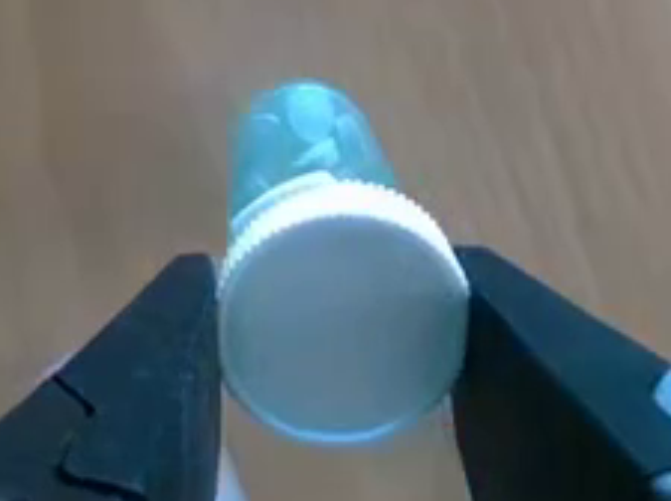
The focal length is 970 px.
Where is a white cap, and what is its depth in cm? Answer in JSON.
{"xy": [338, 305], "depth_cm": 9.4}
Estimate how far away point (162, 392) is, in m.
0.07
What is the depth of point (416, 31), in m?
0.16
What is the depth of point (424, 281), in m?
0.09
